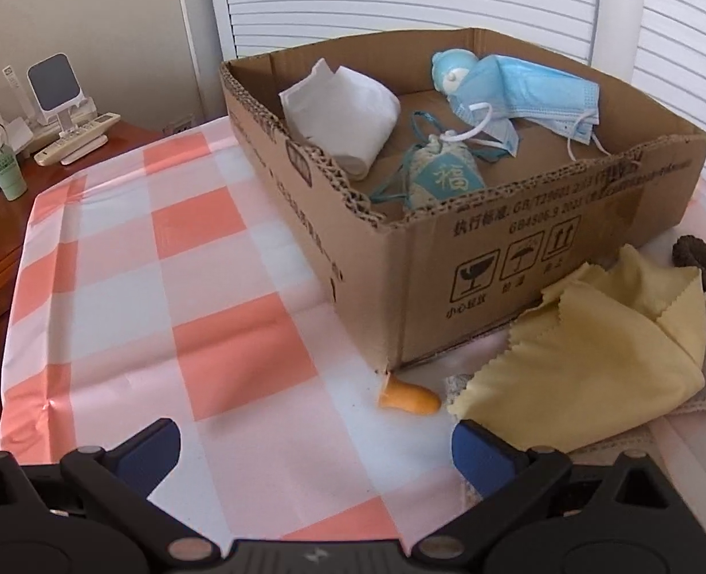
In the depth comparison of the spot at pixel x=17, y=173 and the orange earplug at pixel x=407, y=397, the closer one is the orange earplug at pixel x=407, y=397.
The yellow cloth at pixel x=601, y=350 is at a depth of fifteen centimetres.
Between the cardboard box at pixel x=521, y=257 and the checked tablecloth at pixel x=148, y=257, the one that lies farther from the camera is the checked tablecloth.
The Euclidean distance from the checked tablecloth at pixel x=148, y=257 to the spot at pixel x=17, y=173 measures thirty-nine centimetres.
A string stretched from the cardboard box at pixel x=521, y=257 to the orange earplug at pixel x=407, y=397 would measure seven centimetres.
